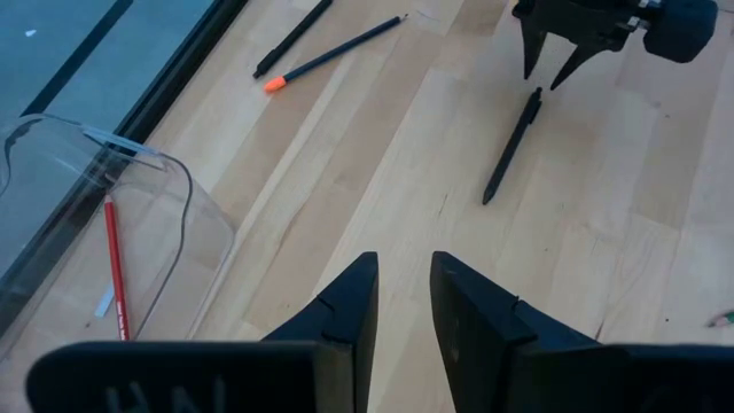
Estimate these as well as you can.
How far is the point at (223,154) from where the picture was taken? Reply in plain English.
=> It's about 0.388 m away.
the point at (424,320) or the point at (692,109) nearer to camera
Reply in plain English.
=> The point at (424,320) is in front.
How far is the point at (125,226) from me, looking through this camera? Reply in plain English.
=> Somewhere near 0.368 m.
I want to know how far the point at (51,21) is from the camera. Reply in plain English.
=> Close to 1.634 m.
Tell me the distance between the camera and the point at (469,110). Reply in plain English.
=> 0.391 m, roughly.
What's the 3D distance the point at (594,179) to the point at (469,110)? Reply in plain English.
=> Estimated: 0.140 m.
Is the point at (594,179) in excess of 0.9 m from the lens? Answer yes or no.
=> No.
